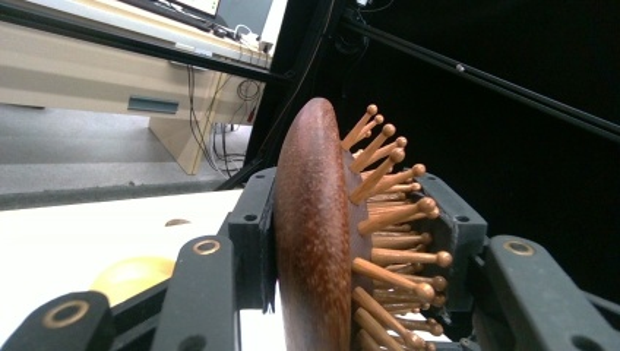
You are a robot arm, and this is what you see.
Operator: Determine whether the point at column 230, row 141 is positioned farther from the camera than the point at column 358, row 66. (yes/no)
Robot: Yes
Operator: Where in the image do you see the hairbrush, and how far from the camera (in m)?
Robot: column 322, row 242, 0.07 meters
